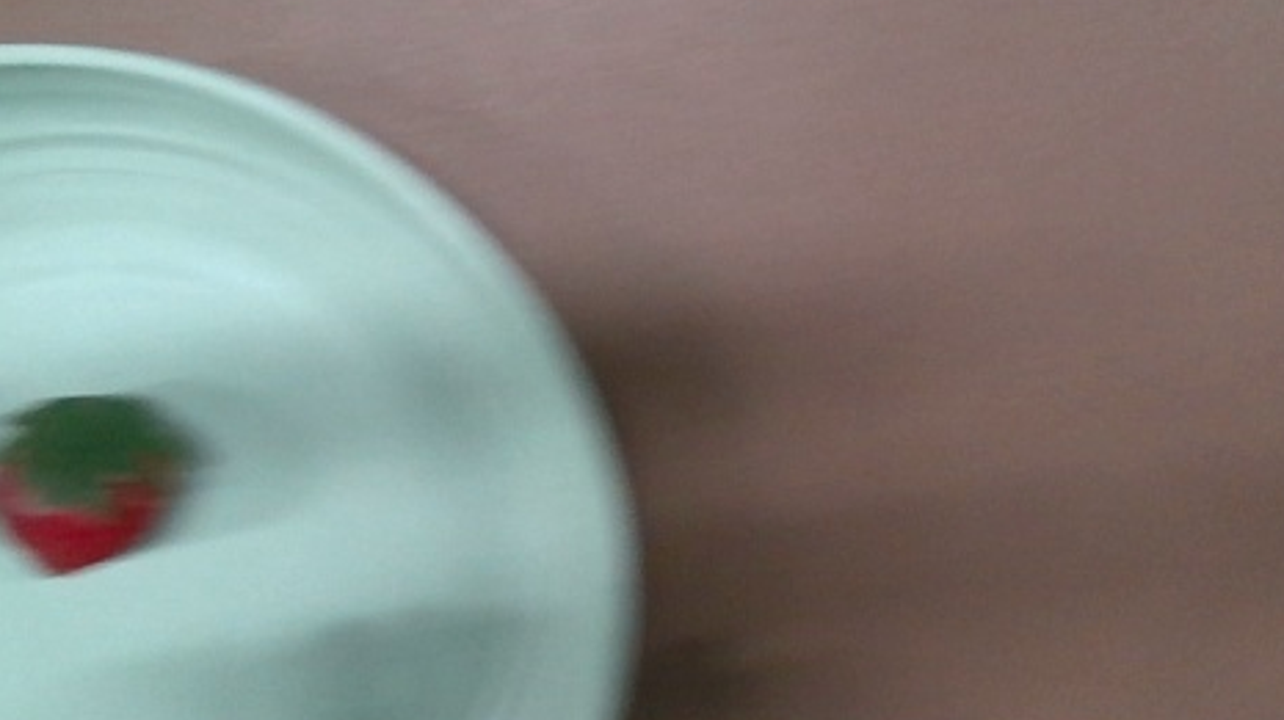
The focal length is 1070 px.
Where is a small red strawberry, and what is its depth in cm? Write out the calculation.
Location: (89, 475)
Endpoints: (19, 540), (150, 409)
Apparent size = √((150 − 19)² + (540 − 409)²) = 185 px
True size ≈ 3.3 cm
Distance from the camera = focal length × true size ÷ apparent size = 1070 × 3.3 ÷ 185 = 19.1 cm
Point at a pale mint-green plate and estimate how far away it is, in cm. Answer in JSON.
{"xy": [382, 602], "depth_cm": 21.7}
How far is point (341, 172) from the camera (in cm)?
18.6
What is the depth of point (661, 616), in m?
0.227
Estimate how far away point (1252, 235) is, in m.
0.222
